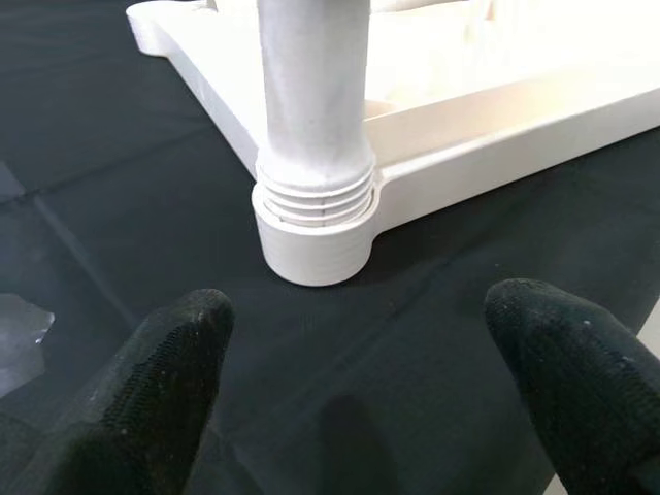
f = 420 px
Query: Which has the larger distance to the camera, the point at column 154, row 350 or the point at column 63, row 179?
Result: point at column 63, row 179
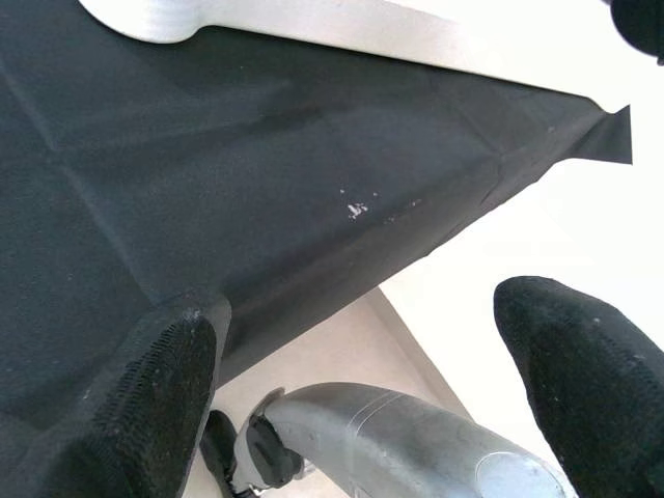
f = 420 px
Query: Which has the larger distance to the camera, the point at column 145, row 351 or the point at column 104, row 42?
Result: point at column 104, row 42
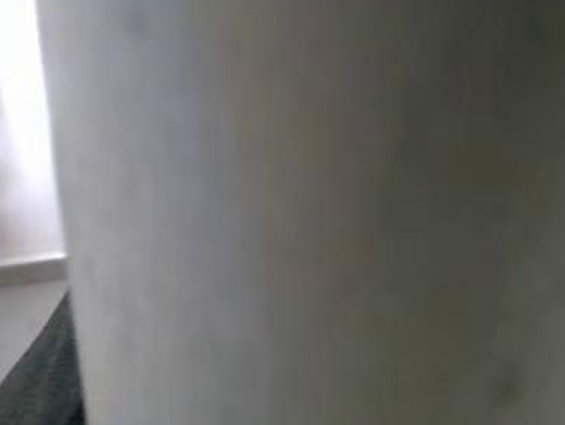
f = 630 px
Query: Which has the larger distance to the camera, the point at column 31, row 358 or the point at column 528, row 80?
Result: point at column 31, row 358
